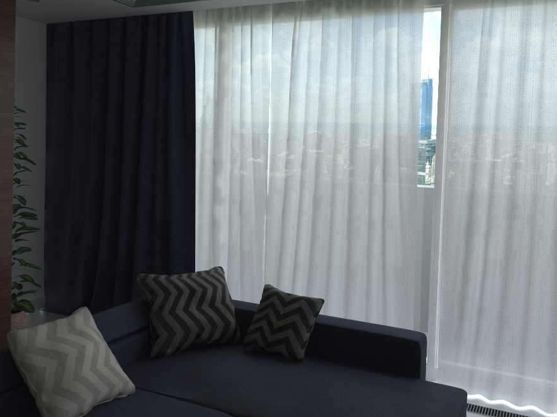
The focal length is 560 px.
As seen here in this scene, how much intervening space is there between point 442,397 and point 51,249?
3.65 metres

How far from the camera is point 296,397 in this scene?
2792 millimetres

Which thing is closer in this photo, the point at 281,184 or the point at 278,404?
the point at 278,404

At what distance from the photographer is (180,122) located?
4408 millimetres

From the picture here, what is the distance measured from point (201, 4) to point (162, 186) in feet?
4.81

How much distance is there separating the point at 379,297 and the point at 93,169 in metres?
2.61

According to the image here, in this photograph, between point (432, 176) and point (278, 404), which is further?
point (432, 176)

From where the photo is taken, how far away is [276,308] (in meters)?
3.38

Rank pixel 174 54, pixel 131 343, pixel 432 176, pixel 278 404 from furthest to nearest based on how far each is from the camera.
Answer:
1. pixel 174 54
2. pixel 432 176
3. pixel 131 343
4. pixel 278 404

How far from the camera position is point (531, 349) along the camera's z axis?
135 inches

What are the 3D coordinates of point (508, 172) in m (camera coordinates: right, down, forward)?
(1.40, -0.22, 3.40)

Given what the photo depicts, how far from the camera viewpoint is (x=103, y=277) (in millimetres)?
4811

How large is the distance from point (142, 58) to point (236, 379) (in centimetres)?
278

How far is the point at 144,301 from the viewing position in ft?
11.2

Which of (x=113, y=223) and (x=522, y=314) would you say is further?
(x=113, y=223)

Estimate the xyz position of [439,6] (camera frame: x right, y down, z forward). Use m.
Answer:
(1.05, -1.33, 3.59)

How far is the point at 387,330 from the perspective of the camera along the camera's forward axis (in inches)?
128

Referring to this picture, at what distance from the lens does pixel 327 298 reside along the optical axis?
4.02 metres

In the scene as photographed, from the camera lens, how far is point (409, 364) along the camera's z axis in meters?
3.15

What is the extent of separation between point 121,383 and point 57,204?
2.74 m

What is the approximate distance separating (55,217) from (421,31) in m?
3.49

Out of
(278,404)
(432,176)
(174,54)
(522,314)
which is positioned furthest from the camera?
(174,54)

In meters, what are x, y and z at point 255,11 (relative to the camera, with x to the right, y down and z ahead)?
(-0.17, -1.47, 4.09)
